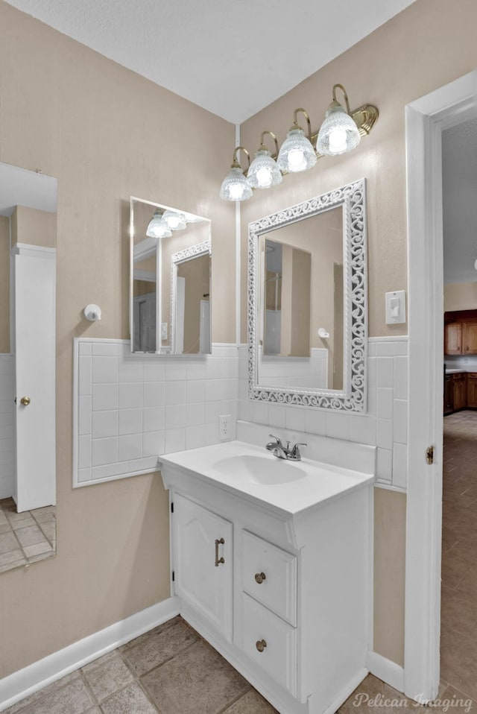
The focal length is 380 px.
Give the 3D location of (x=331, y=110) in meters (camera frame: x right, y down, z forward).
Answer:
(0.34, -0.90, 1.38)

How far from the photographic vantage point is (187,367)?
73.6 inches

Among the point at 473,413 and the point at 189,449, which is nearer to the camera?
the point at 189,449

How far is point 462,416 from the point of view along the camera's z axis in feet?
25.0

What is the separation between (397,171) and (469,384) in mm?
8348

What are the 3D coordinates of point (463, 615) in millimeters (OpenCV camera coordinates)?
(1107, 1268, 1861)

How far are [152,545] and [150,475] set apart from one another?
0.32m

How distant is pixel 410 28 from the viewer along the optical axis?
53.6 inches

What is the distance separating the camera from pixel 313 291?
171 cm

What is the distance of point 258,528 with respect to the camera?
1323mm

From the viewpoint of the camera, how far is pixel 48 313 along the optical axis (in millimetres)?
1452

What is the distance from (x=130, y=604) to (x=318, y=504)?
106 cm

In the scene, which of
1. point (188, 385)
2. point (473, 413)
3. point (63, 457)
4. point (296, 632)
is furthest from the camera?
point (473, 413)

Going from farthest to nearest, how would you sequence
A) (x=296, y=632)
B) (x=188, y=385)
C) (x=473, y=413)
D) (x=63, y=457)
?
(x=473, y=413) → (x=188, y=385) → (x=63, y=457) → (x=296, y=632)

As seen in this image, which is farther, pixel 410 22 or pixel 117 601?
pixel 117 601

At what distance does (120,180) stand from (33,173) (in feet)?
1.14

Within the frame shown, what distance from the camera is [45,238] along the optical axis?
57.1 inches

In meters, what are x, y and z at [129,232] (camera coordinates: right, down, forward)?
(-0.48, -0.54, 1.66)

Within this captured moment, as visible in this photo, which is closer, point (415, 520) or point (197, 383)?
point (415, 520)

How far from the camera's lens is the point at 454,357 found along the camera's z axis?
8805 mm

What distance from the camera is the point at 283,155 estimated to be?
5.07ft

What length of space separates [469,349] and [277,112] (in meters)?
8.02

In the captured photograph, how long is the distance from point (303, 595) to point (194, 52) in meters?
2.11
